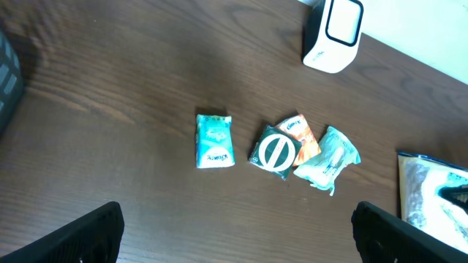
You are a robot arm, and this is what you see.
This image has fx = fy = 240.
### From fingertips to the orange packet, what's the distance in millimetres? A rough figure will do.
~312 mm

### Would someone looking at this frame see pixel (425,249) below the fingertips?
Yes

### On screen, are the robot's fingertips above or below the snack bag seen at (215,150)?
Below

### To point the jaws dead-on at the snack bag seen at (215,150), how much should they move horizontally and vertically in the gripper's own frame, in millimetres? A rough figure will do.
Left by 29 mm and down by 96 mm

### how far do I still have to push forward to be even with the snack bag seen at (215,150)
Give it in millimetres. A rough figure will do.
~214 mm

